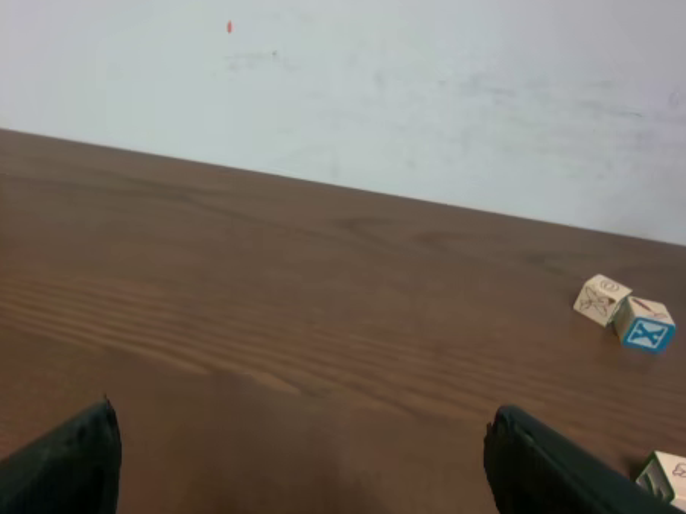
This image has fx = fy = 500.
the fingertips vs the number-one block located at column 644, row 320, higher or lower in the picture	lower
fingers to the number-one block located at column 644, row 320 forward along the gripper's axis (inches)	10.2
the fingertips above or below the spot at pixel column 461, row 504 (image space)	above
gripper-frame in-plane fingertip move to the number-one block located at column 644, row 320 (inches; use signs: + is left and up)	(-10.7, -5.7)
